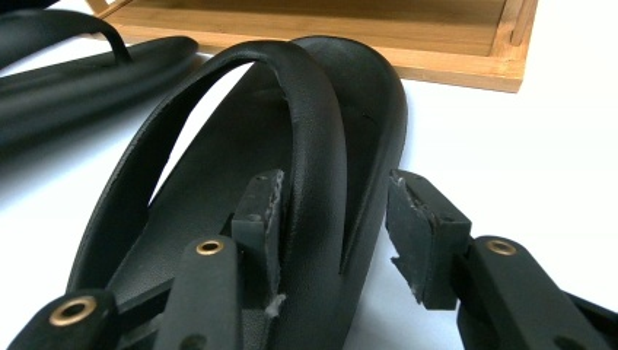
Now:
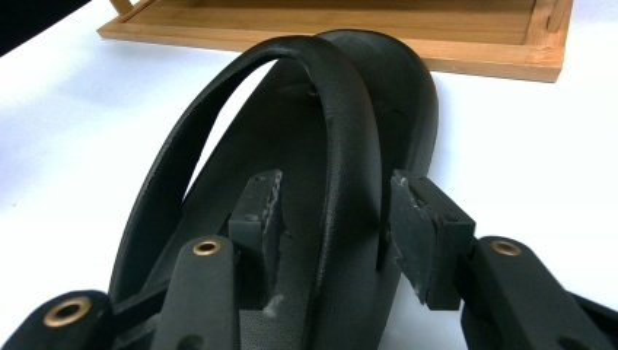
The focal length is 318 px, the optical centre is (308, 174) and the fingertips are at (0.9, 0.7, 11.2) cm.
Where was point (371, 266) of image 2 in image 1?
[334, 269]
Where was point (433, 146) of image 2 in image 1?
[401, 152]
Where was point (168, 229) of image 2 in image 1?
[132, 233]
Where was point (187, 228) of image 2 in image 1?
[153, 232]
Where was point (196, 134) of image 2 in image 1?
[163, 136]
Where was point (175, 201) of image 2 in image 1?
[141, 205]
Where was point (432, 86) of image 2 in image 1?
[402, 93]
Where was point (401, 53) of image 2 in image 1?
[374, 60]
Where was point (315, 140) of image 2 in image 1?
[286, 144]
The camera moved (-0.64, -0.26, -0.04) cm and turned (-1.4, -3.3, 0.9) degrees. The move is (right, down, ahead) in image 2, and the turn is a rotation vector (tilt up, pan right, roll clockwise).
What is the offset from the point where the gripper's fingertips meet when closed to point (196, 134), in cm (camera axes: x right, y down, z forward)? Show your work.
In image 1: (163, 136)
Lens distortion: small
Without the rotation = (163, 136) rotated by (1.4, 3.3, -0.9) degrees = (184, 131)
Parallax in x = 184 - 196 = -12 px
Pixels from centre = 184 - 308 = -124 px
Depth = (focal length × move right - pixels from centre × move ahead) / parallax = (318 × (-0.64) - (-124) × (-0.04)) / (-12) = (-203.52 - 4.96) / (-12) = -208.48 / (-12) = 17.4 cm
Right of the camera = (x - centre x) × depth / focal length = (196 - 308) × 17.4 / 318 = -6.1 cm
Down from the camera = (y - centre y) × depth / focal length = (134 - 174) × 17.4 / 318 = -2.2 cm
From the fingertips = (right, down, depth) - fingertips = (-6.1, -2.2, 17.4) - (0.9, 0.7, 11.2) = (-7.0, -2.9, 6.2) cm
Between the fingers? no
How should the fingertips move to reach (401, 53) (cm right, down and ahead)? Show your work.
In image 1: (374, 60)
Lens distortion: small, but the point shifts too little to triangulate reliably
Depth ≈ 18.4 cm
Right of the camera = (x - centre x) × depth / focal length = (401 - 308) × 18.4 / 318 = 5.4 cm
Down from the camera = (y - centre y) × depth / focal length = (53 - 174) × 18.4 / 318 = -7.0 cm
From the fingertips = (right, down, depth) - fingertips = (5.4, -7.0, 18.4) - (0.9, 0.7, 11.2) = (4.5, -7.7, 7.2) cm
Between the fingers? no
